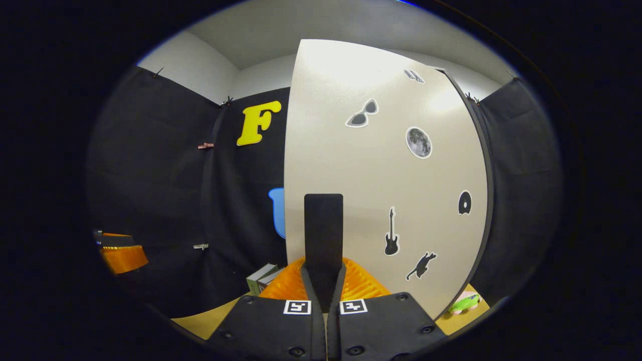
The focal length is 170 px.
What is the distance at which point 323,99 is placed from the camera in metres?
0.17

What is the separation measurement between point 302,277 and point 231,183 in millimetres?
655

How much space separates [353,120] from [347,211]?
0.12 meters

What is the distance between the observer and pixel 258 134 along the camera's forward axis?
2.241ft

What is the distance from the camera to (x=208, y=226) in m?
0.59

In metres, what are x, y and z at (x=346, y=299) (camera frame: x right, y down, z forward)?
(0.015, 0.079, 0.074)

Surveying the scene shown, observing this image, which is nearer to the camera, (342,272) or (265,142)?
(342,272)

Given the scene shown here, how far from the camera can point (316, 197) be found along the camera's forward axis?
122mm

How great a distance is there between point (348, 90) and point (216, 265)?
2.882 ft

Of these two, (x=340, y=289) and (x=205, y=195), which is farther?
(x=205, y=195)

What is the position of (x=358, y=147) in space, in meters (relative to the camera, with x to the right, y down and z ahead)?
(0.040, -0.045, 0.165)

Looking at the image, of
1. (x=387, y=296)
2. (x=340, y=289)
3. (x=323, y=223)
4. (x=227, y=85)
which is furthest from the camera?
(x=227, y=85)

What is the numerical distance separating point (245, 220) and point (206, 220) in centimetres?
22.4

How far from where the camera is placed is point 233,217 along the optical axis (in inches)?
23.70

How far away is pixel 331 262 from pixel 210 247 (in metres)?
0.74

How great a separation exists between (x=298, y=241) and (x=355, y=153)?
0.12m

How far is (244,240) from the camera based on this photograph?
23.19 inches

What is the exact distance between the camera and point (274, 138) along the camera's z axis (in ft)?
2.20

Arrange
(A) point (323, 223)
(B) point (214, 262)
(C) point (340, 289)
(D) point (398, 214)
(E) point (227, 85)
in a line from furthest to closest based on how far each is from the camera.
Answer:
1. (E) point (227, 85)
2. (B) point (214, 262)
3. (D) point (398, 214)
4. (A) point (323, 223)
5. (C) point (340, 289)

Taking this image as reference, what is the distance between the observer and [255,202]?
24.69 inches

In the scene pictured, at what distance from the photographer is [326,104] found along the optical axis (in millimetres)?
173

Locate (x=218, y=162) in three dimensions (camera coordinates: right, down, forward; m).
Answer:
(-0.509, -0.121, 0.667)
